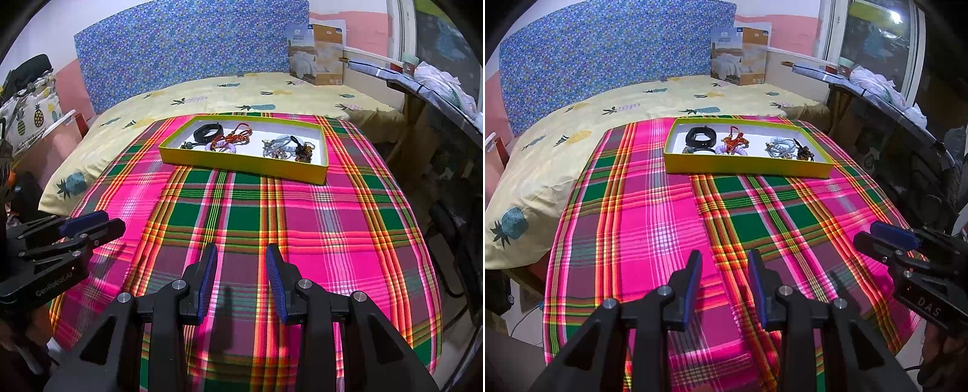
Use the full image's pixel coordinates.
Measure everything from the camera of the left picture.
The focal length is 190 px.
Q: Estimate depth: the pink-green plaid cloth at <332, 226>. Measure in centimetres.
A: 20.2 cm.
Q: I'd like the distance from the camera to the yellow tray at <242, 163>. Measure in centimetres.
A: 26.3 cm.
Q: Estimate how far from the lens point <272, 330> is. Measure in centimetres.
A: 12.9 cm.
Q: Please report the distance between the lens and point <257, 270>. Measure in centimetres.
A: 17.3 cm.
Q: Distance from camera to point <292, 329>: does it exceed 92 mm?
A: Yes.
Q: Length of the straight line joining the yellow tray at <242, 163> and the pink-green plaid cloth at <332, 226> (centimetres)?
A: 15.0 cm.
